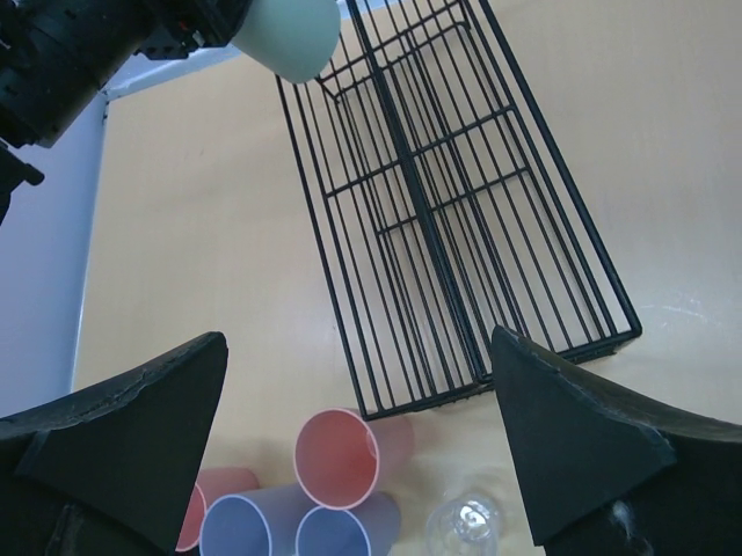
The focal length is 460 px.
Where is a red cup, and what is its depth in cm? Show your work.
Position in the image: (346, 454)
Endpoints: (294, 453), (399, 466)
Span in pixels = √((399 - 294)² + (466 - 453)²) = 106 px
True span ≈ 10.0 cm
Depth = focal length · true span / span in pixels = 460 · 10.0 / 106 = 43.4 cm
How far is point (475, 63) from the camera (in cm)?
56.1
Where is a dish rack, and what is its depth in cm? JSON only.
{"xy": [452, 222], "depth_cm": 53.4}
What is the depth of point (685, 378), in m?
0.414
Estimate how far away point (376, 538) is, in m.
0.420
